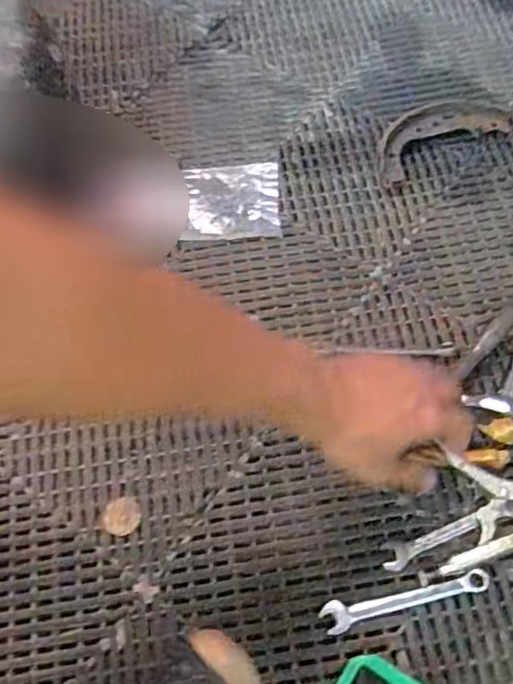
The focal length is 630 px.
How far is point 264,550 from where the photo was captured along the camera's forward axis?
57.2 cm

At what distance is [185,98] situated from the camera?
84.2cm

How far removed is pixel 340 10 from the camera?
92.5 cm

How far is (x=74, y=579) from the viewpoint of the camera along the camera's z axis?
0.574 metres

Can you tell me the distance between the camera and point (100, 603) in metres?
0.562

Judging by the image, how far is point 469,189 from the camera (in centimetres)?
75.0

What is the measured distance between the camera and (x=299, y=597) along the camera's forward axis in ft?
1.799

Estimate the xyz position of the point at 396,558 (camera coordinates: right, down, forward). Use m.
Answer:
(0.126, 0.194, 0.559)

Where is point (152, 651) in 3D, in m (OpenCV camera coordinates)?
(-0.090, 0.268, 0.541)

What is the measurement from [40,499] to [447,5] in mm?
861

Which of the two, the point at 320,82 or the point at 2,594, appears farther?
the point at 320,82

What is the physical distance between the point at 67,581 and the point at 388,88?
707 millimetres

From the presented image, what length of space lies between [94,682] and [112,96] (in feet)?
2.282

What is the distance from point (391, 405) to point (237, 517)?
0.732 feet

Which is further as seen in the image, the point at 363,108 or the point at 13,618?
the point at 363,108

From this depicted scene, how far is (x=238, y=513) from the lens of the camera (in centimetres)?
59.0

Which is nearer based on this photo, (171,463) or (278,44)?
(171,463)

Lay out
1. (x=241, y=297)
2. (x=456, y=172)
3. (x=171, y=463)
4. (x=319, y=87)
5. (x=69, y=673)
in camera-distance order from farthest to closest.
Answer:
(x=319, y=87), (x=456, y=172), (x=241, y=297), (x=171, y=463), (x=69, y=673)

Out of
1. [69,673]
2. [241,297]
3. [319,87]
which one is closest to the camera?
[69,673]

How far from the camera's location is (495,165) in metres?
0.759

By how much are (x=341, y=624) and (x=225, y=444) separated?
0.195 meters

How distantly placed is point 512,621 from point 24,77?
675 mm

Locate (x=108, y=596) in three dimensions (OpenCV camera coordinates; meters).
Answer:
(-0.133, 0.229, 0.564)
